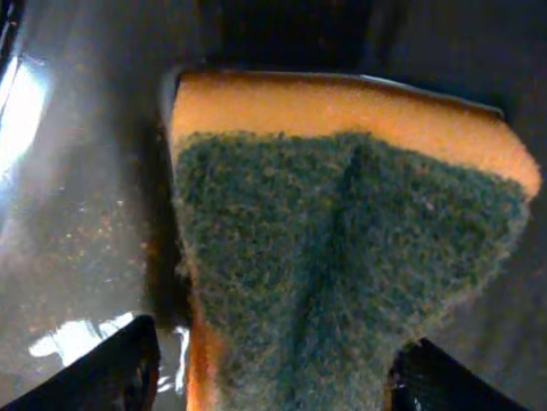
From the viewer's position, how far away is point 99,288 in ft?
0.303

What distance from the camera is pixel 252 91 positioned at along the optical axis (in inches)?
2.37

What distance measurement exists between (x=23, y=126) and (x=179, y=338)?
0.064 meters

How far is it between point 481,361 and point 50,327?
0.399 feet

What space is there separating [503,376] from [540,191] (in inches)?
2.46

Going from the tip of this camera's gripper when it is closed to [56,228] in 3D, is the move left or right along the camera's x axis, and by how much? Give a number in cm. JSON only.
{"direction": "left", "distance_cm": 4.7}

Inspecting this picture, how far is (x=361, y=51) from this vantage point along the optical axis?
66 millimetres

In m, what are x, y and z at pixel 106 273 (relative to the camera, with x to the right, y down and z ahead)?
(-0.041, 0.017, 0.090)

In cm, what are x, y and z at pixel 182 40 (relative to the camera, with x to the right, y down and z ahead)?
(-1.6, -2.9, 6.5)

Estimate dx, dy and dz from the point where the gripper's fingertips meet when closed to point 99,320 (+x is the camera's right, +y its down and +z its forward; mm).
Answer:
(-44, -3, 3)

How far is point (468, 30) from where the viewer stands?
0.211 feet

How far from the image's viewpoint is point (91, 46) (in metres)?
0.065

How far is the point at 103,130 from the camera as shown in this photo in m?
0.073

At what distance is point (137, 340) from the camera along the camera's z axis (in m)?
0.082

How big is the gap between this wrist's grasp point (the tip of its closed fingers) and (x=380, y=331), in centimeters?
3.5

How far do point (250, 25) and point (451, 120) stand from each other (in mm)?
38

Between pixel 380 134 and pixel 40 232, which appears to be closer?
pixel 380 134

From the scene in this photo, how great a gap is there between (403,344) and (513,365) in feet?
0.194

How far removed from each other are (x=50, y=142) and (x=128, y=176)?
0.053ft

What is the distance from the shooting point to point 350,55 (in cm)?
6.6

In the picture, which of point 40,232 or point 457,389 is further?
point 40,232

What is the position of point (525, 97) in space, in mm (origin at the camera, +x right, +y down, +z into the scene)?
(48, -20, 70)

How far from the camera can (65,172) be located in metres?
0.077
